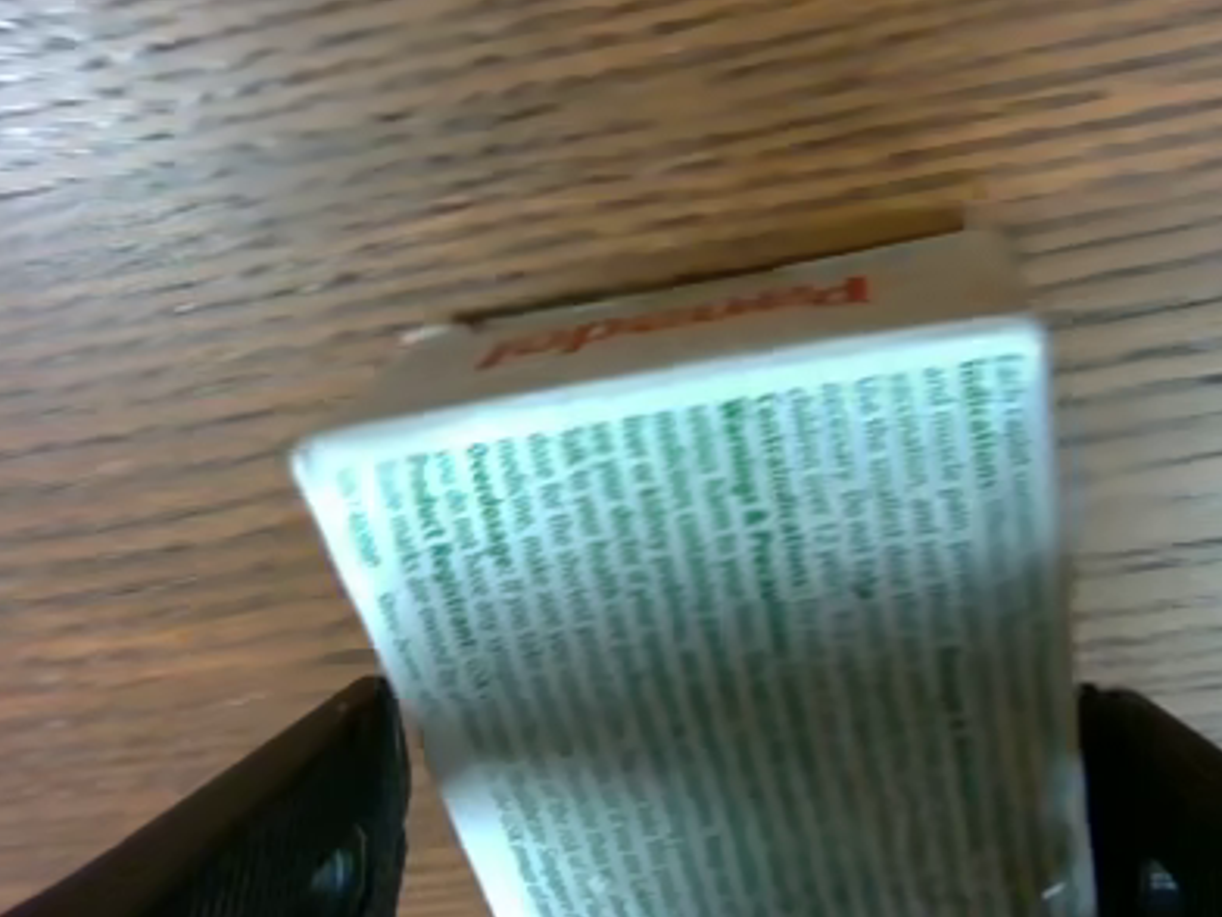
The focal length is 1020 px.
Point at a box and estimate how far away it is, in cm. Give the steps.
Pixel: (687, 497)
Endpoints: (370, 628), (1062, 572)
Span in the image = sqrt((1062 - 370)**2 + (628 - 572)**2) = 694 px
True span ~ 5.3 cm
Distance from the camera = focal length * true span / span in the image = 1020 * 5.3 / 694 = 7.8 cm
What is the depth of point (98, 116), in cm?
8.5
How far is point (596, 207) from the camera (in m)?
0.086
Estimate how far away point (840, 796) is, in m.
0.081
